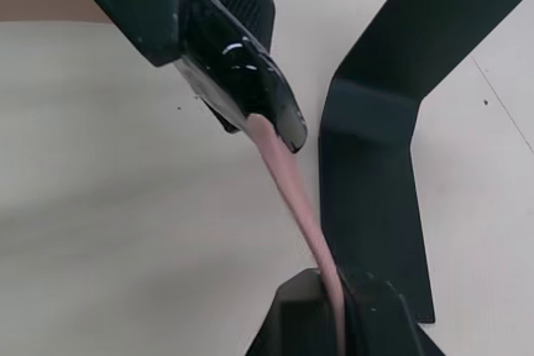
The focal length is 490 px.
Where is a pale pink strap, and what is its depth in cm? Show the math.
Position in the image: (289, 172)
Opposite edges: (259, 114), (344, 327)
Size in the image = √((344 - 259)² + (327 - 114)²) = 229 px
True size ≈ 3.8 cm
Depth = focal length × true size / size in the image = 490 × 3.8 / 229 = 8.1 cm
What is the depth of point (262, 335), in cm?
7.4
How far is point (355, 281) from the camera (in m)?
0.08
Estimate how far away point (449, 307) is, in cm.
21.6
